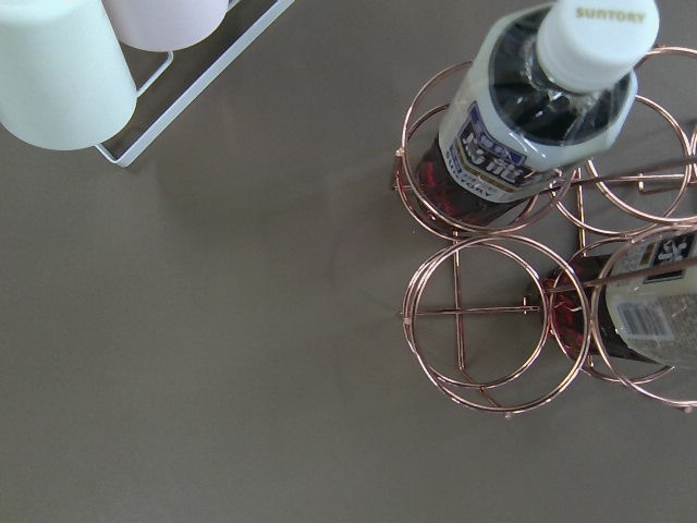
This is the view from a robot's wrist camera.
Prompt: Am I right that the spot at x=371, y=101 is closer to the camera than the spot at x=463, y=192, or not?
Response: no

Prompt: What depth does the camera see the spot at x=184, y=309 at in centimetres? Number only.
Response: 36.7

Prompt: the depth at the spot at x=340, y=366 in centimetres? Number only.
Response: 36.2

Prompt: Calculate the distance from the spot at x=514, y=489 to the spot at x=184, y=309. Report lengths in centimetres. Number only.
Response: 26.6

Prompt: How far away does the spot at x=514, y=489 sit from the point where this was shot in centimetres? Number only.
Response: 35.4

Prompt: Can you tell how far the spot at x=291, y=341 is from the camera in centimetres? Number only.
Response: 36.4

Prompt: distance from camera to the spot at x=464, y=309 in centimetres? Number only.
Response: 35.7

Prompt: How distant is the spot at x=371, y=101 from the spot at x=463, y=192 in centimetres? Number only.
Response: 13.9

